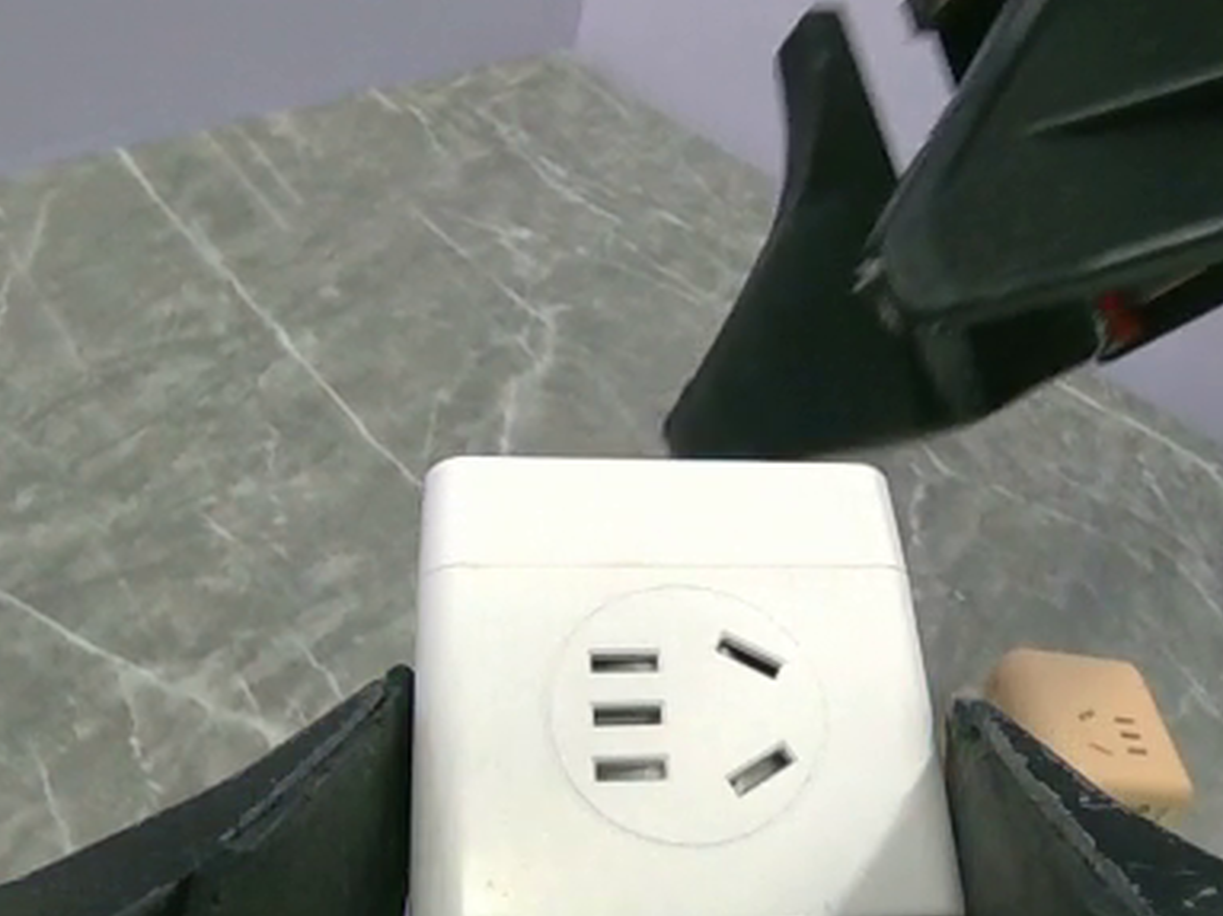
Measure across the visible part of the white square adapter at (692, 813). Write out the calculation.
Physical span ≈ 5.6 cm
Endpoints: (413, 813), (946, 813)
Apparent span = 946 − 413 = 533 px
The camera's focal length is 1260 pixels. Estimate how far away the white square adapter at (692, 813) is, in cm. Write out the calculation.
Distance = focal length × physical span / apparent span = 1260 × 5.6 / 533 = 13.2 cm
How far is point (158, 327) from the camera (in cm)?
48.7
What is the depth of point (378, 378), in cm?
50.8
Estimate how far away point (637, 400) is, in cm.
55.6
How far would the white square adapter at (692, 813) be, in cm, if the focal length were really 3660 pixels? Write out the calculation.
Distance = focal length × physical span / apparent span = 3660 × 5.6 / 533 = 38.5 cm
